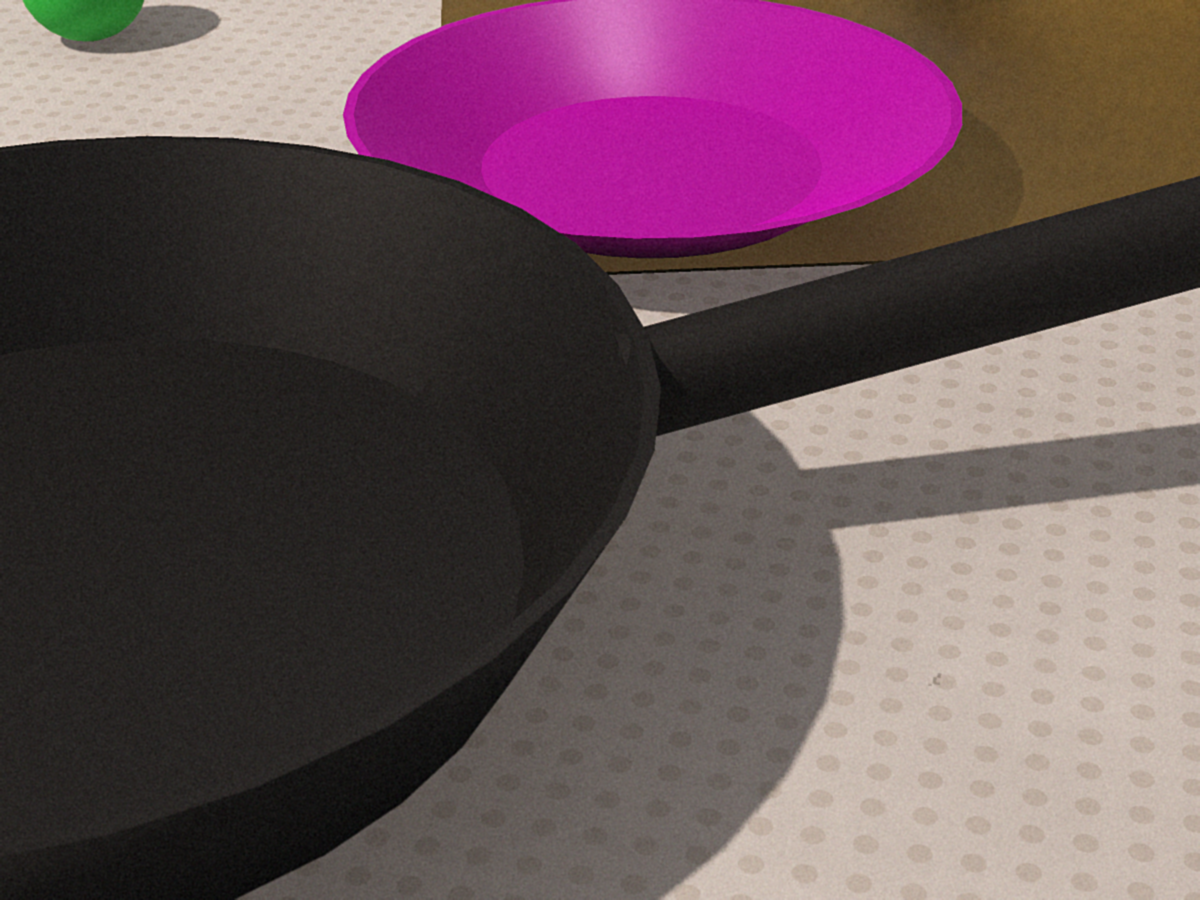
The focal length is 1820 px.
- What's the depth to the spot at 409,301?
- 41.9 centimetres from the camera.
- If I'm looking through this camera, how far away is the spot at 874,60?
- 54.0 centimetres.
- Along the viewing direction, how far away is the plate located at 660,117?
- The camera is 54.5 centimetres from the plate located at 660,117.
- Tell me the distance from the viewpoint to the spot at 491,548.
- The camera is 36.7 centimetres from the spot at 491,548.
- From where this photo was taken, how far away is the spot at 848,264?
- It's roughly 47.5 centimetres from the lens.
